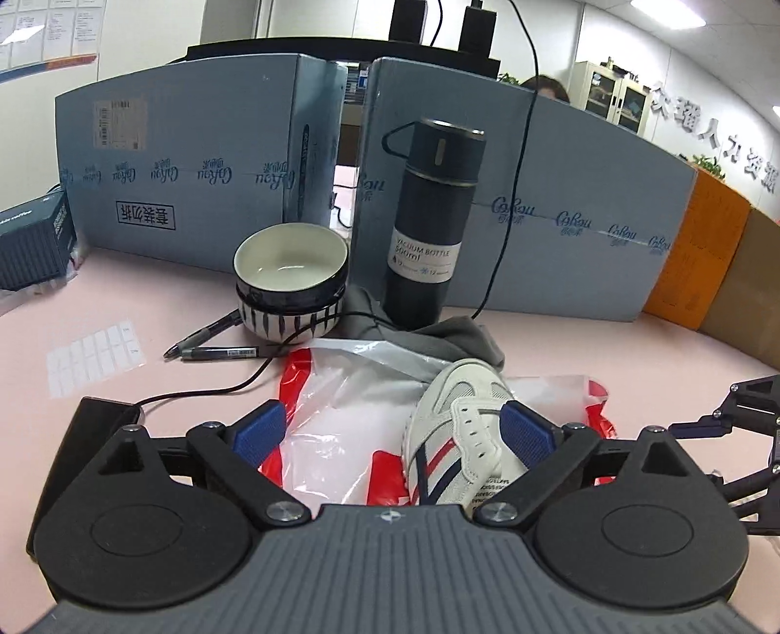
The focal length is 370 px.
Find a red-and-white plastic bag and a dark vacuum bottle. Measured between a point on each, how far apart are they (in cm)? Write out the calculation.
Red-and-white plastic bag: at (337, 395), depth ≈ 30.3 cm
Dark vacuum bottle: at (435, 219), depth ≈ 31.0 cm
Offset in the image plane ≈ 17.3 cm
Depth offset = 31.0 - 30.3 = 0.7 cm
Total distance = sqrt(offset in the image plane^2 + depth offset^2) = sqrt(17.3^2 + 0.7^2) = 17.3 cm
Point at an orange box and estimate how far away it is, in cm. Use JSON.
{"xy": [697, 245], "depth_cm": 47.2}
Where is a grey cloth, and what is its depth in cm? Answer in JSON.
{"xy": [449, 337], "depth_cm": 34.4}
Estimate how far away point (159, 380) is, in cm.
29.1
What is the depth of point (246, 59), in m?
0.298
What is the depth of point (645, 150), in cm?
35.1
